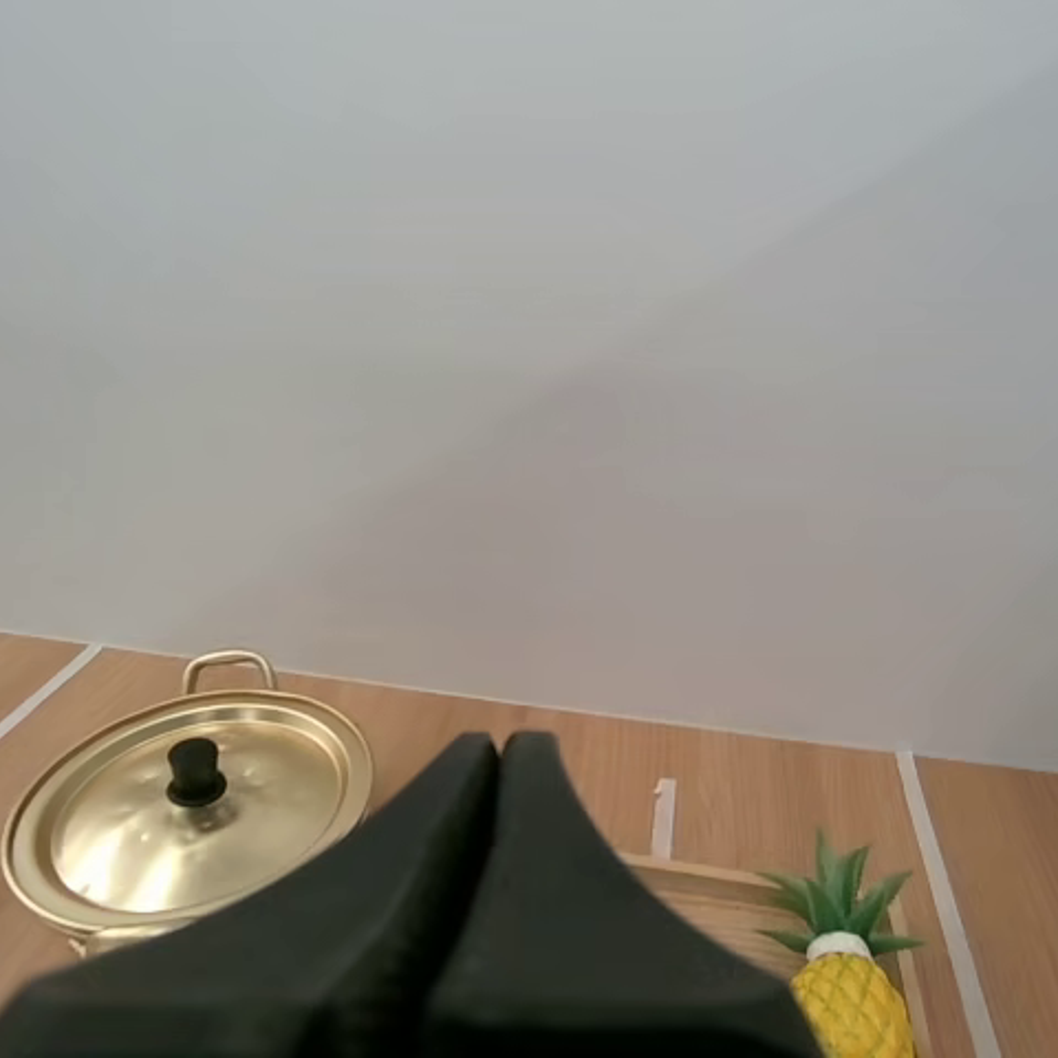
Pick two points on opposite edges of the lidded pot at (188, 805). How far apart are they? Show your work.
True size ≈ 17.0 cm
Opposite edges: (37, 916), (326, 706)
Size in the image = √((326 - 37)² + (916 - 706)²) = 357 px
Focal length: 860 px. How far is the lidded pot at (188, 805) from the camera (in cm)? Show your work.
Distance from the camera = focal length · true size / size in the image = 860 · 17.0 / 357 = 41.0 cm
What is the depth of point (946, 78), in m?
0.425
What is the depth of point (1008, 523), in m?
0.524
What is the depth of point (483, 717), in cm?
62.0
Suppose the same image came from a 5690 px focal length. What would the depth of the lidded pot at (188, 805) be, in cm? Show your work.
Distance from the camera = focal length · true size / size in the image = 5690 · 17.0 / 357 = 271.0 cm
